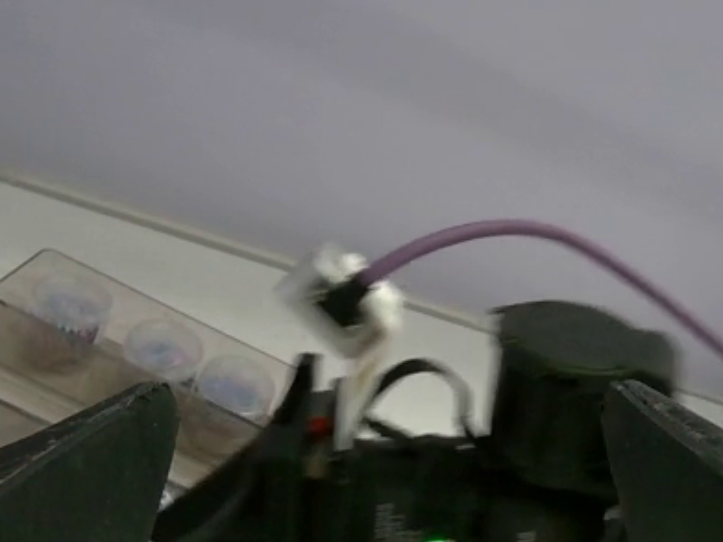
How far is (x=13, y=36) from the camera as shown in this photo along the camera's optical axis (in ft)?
2.322

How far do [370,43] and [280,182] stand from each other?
0.177 meters

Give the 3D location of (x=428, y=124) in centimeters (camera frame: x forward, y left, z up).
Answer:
(77.1, -7.1, 15.3)

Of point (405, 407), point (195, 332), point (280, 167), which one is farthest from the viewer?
point (280, 167)

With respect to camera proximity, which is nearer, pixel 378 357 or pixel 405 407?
pixel 378 357

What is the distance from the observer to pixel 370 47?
724 millimetres

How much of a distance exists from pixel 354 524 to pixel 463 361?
53.9cm

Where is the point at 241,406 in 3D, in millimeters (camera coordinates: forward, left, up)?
(552, 91, -103)

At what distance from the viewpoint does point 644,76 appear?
0.750 metres

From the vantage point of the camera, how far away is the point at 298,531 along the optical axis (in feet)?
0.883

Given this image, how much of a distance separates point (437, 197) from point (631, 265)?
27.0 centimetres

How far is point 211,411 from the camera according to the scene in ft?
1.730

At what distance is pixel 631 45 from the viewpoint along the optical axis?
731 mm

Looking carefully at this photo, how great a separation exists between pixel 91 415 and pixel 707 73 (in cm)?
78.4

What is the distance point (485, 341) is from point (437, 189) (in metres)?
0.193

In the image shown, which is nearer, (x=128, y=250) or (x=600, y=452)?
(x=600, y=452)

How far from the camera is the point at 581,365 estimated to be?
24.8 centimetres

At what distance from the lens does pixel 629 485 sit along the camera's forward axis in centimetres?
12.9

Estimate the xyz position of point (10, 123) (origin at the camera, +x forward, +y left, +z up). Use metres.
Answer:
(0.753, 0.348, 0.146)

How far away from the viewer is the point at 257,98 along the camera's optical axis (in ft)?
2.461

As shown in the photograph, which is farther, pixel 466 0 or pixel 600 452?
pixel 466 0

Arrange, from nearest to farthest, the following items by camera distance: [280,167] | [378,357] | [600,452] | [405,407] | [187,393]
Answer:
[600,452]
[378,357]
[187,393]
[405,407]
[280,167]

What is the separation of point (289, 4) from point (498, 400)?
53.9 centimetres
